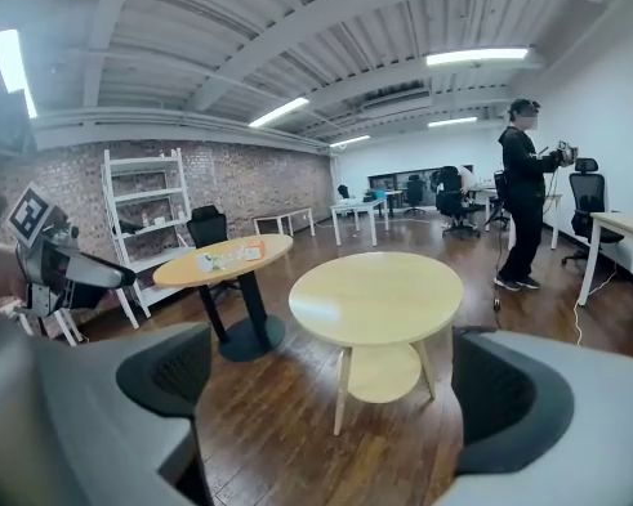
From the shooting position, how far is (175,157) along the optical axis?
2140 mm

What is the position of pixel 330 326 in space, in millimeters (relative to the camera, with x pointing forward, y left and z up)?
(485, -35, -188)

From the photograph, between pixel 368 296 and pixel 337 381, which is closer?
pixel 368 296

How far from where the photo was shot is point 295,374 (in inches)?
45.15

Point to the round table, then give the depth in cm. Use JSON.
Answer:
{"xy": [377, 289], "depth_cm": 61.4}

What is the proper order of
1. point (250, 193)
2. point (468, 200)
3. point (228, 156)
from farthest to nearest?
1. point (250, 193)
2. point (228, 156)
3. point (468, 200)

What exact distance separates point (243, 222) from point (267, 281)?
1900 millimetres

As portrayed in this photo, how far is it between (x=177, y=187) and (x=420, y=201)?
19.979 feet

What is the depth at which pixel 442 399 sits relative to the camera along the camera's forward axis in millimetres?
755

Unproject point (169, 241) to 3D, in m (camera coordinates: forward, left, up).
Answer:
(2.721, 2.347, 0.139)

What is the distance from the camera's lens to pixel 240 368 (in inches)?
48.27

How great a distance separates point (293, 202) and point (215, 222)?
310.7 centimetres

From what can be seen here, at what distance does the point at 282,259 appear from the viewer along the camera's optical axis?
3.394m

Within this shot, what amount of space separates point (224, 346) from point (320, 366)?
79.9 cm

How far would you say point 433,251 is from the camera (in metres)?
2.504

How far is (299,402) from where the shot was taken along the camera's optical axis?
0.947 metres

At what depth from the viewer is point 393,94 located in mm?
2883

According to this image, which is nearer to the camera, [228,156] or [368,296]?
[368,296]
